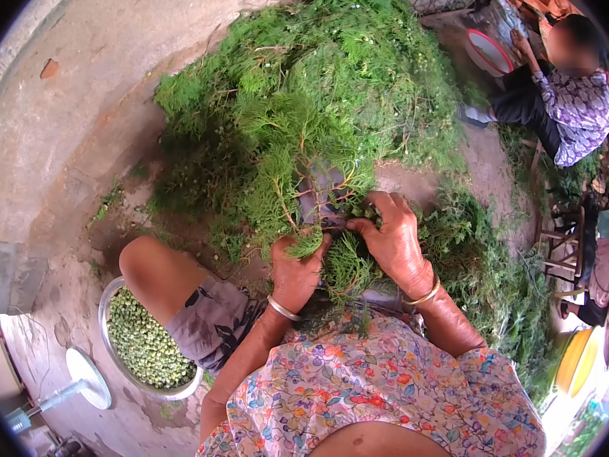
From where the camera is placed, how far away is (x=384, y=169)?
0.767m

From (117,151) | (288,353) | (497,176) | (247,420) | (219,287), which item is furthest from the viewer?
(497,176)

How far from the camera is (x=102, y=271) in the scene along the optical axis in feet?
2.383

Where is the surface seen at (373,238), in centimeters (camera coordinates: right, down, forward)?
(8.8, 1.2, 29.3)

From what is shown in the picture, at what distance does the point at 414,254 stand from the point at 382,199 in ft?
0.266

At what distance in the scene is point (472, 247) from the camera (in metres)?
0.639

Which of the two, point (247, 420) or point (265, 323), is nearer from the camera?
point (247, 420)

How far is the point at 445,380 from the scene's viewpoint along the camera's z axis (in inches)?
7.88

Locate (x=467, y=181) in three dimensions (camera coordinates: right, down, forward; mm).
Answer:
(655, -188, 759)

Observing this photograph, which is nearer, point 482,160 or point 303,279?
point 303,279

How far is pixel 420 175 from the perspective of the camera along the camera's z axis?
77.3 cm

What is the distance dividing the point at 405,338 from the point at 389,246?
0.383ft

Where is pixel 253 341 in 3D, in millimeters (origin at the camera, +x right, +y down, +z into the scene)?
(-70, 153, 286)

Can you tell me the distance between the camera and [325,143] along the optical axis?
300 millimetres

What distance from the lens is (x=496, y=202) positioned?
760mm

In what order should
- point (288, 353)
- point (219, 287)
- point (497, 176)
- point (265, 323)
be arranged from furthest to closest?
point (497, 176) → point (219, 287) → point (265, 323) → point (288, 353)

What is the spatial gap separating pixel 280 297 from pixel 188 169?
63.5 cm

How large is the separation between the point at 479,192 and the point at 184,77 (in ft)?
3.875

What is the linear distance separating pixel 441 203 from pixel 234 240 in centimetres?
73.6

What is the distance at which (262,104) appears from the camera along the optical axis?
1.146ft

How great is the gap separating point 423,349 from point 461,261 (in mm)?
509

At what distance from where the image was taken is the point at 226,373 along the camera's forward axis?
0.273 m

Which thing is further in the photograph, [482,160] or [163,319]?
[482,160]
